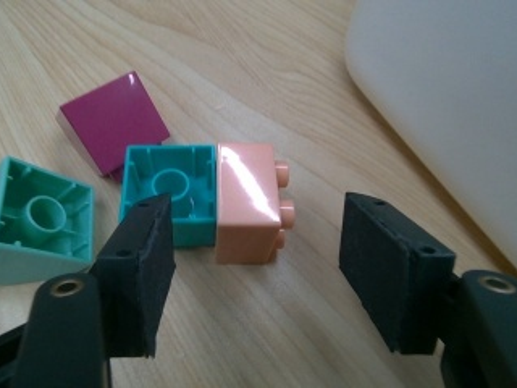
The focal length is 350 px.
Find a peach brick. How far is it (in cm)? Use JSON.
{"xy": [246, 201], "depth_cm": 10.7}
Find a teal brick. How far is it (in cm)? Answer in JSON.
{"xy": [194, 228], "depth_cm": 11.4}
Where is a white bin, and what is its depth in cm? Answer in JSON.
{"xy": [467, 104], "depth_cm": 11.7}
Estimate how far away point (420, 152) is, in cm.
14.4
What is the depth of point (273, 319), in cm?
11.9
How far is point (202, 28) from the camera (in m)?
0.201
